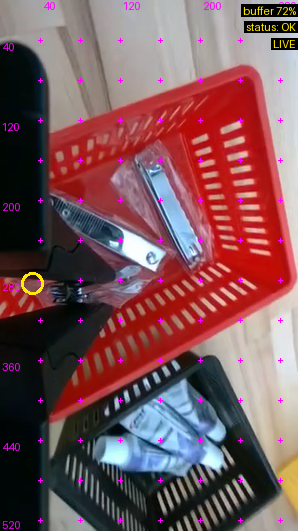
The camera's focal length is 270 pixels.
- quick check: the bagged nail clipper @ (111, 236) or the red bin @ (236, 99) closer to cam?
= red bin
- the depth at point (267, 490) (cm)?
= 20.6
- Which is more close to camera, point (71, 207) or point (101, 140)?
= point (101, 140)
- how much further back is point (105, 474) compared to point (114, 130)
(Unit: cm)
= 7.8
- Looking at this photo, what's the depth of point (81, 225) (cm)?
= 14.4
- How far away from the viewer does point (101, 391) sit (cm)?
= 13.0
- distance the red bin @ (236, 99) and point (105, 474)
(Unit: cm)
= 24.0
